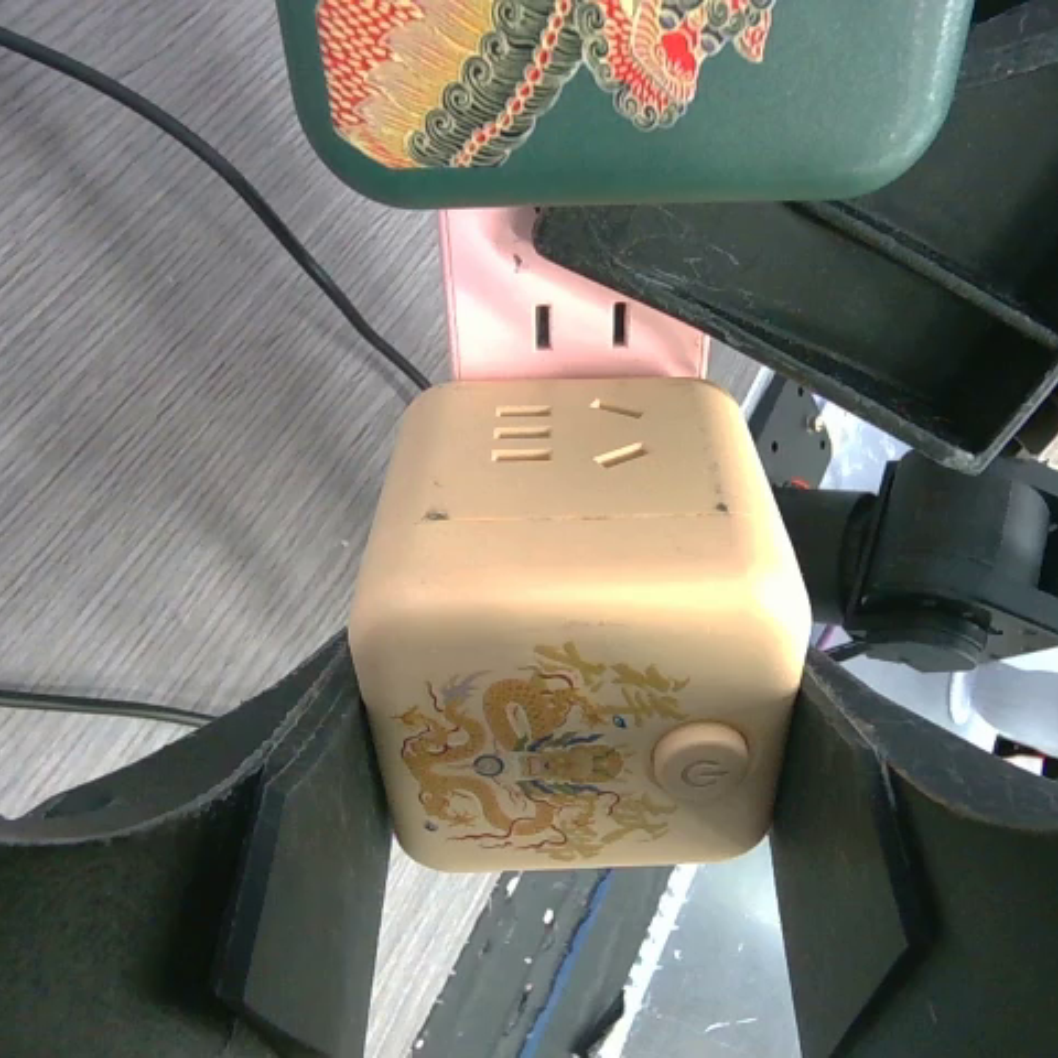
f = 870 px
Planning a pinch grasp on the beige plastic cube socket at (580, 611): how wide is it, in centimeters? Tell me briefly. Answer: The real-world width of the beige plastic cube socket at (580, 611) is close to 5.5 centimeters.
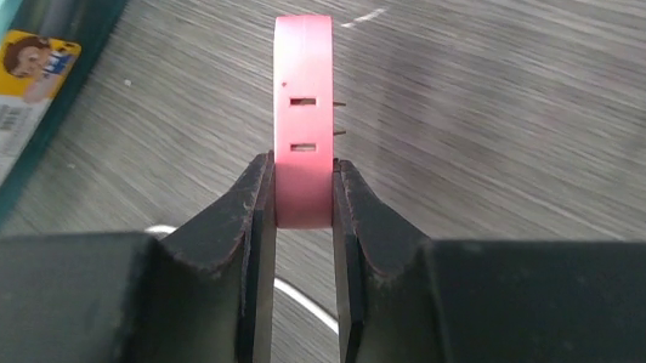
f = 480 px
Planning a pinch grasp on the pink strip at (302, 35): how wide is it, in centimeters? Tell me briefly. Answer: The real-world width of the pink strip at (302, 35) is close to 1.6 centimeters.
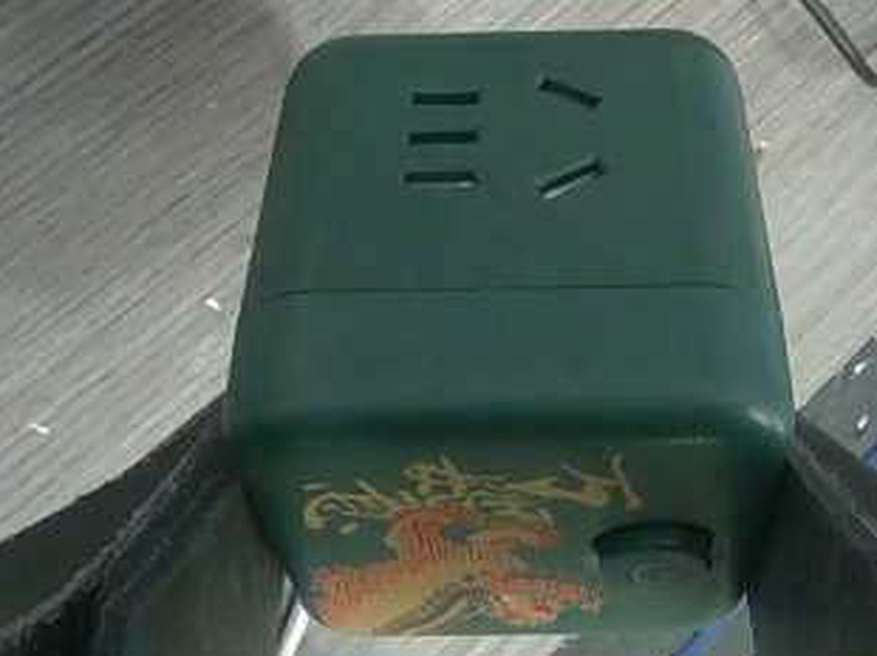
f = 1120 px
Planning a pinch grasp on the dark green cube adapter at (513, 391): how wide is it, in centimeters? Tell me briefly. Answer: The real-world width of the dark green cube adapter at (513, 391) is close to 5.3 centimeters.
